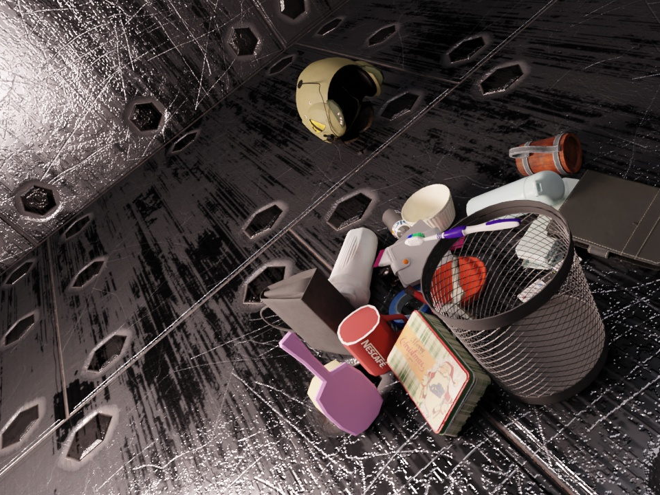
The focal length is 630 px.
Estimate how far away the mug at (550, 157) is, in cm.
126.1
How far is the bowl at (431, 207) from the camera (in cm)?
134.6
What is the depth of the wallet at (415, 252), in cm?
123.4
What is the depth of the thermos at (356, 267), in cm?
131.6
